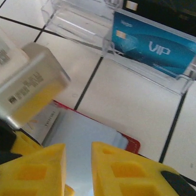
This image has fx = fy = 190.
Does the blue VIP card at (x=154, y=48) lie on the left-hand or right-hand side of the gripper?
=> Horizontally, the blue VIP card at (x=154, y=48) is offset from the gripper to the right.
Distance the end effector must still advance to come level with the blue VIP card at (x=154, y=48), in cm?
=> Depth-wise, along the approach, the blue VIP card at (x=154, y=48) lies in front of the fingers by 12 cm.
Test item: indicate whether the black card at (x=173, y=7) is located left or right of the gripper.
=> To line up with the black card at (x=173, y=7), the gripper must shift right.
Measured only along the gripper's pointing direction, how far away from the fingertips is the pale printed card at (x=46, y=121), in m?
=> Measured along the approach axis, the fingertips are short of the pale printed card at (x=46, y=121) by 0.10 m.
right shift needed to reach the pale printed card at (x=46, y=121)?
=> nope
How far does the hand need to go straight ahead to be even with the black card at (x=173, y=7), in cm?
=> For the fingertips to be even with the black card at (x=173, y=7), the arm must advance 11 cm.
